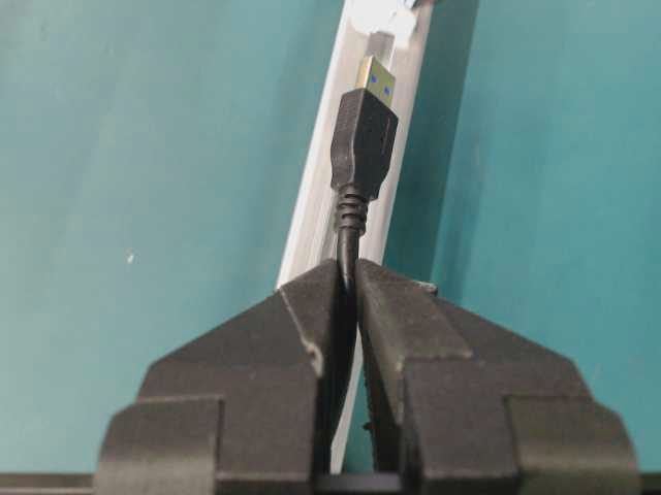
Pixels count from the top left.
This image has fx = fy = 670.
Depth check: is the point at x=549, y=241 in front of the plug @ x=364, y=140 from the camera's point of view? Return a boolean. False
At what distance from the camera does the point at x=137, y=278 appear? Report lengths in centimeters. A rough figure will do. 22
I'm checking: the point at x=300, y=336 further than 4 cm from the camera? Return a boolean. True
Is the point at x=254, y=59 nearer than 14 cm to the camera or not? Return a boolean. False
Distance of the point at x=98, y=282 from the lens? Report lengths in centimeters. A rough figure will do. 22
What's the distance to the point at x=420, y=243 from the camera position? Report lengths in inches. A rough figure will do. 9
